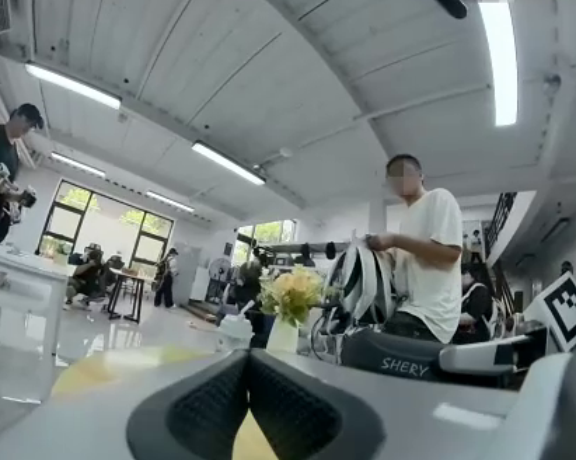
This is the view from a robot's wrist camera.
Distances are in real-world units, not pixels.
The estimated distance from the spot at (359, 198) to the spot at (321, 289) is 3.72 m.
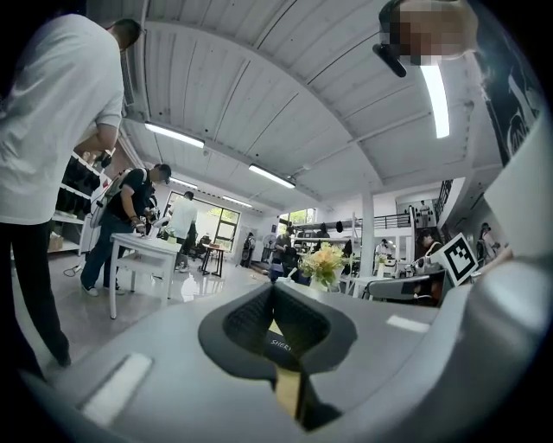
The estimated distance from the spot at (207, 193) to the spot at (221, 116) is 3.86 m.
